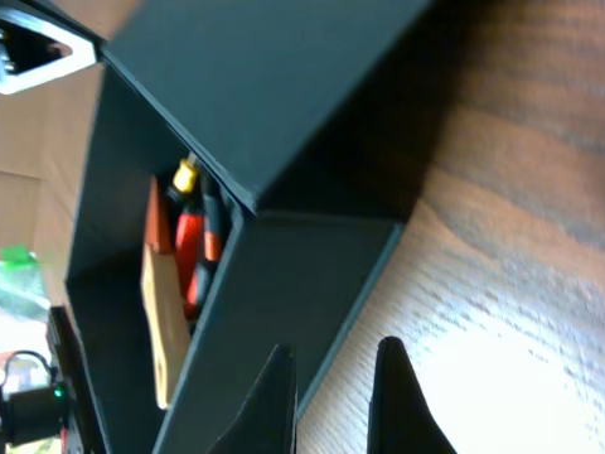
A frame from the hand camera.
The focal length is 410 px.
The depth of the spot at pixel (124,87) is 0.257 m.
The distance between the lens and the spot at pixel (353,296) is 0.190 m.
Of the spot at pixel (357,327) and the spot at pixel (527,395), the one farther from the camera is the spot at pixel (357,327).
